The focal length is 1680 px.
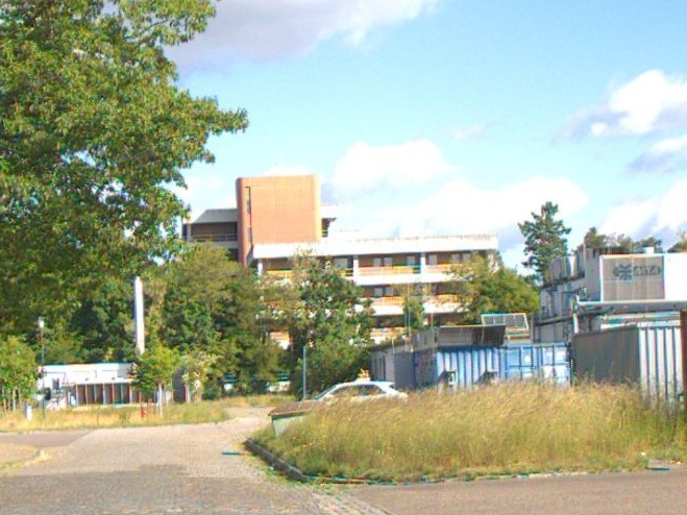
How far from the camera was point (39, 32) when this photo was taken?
40.9 metres

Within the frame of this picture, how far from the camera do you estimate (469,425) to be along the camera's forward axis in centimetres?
2846

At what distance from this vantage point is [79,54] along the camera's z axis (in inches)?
1709

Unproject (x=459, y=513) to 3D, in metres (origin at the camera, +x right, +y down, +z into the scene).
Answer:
(1.37, 2.91, 20.18)

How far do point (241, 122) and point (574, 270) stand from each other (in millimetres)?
29690

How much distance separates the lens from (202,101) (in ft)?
149

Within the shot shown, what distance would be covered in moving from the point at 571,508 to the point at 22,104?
28.7 metres

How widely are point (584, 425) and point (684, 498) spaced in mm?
7678

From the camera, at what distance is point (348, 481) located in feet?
91.8

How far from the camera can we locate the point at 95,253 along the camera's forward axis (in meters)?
44.9

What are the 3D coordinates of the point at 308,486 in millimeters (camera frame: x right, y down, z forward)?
(-585, 3637, 27993)

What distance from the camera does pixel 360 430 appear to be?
97.1 feet

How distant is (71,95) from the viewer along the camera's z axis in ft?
140

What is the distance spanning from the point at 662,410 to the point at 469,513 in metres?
10.0

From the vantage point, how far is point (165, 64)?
44658 millimetres

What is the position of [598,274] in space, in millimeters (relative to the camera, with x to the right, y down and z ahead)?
(9140, 648, 61933)
